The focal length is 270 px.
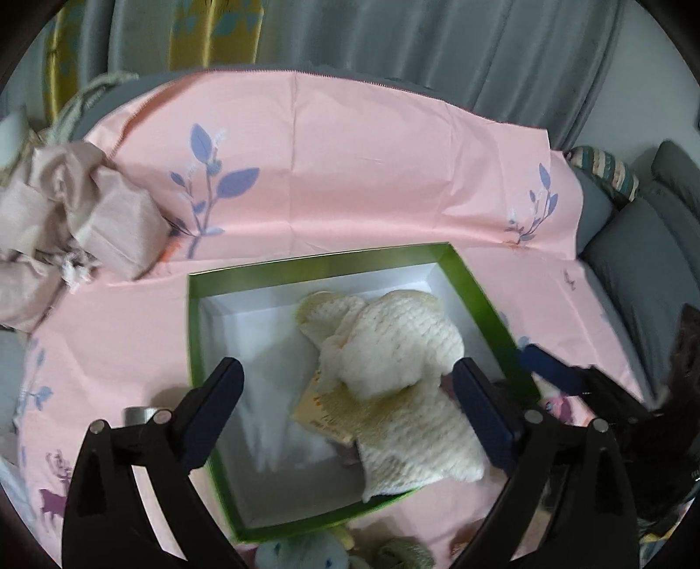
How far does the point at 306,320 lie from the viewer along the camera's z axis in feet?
0.780

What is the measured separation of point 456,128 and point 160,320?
482 millimetres

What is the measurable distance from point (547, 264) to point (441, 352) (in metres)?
0.503

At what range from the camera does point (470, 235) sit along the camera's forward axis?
45.0 centimetres

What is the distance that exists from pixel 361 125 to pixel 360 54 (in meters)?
0.486

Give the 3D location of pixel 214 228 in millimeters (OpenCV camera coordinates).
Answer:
(-196, -83, 343)

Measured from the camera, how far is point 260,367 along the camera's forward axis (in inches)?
8.97

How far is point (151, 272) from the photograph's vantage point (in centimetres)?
25.0

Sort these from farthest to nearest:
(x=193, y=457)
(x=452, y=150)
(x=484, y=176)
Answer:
(x=484, y=176) > (x=452, y=150) > (x=193, y=457)

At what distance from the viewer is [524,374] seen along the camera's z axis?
8.16 inches

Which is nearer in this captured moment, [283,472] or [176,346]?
[283,472]

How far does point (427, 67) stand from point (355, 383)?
895 mm

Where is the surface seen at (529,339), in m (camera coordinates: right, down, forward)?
(0.257, 0.076, 0.319)

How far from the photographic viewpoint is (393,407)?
14.3 centimetres

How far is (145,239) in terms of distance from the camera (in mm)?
228

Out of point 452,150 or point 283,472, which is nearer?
point 283,472

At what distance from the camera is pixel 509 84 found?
0.640 meters

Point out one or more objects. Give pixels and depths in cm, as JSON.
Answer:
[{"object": "green box", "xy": [473, 287], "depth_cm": 26.4}, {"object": "cream knit", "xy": [393, 350], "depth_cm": 15.1}]
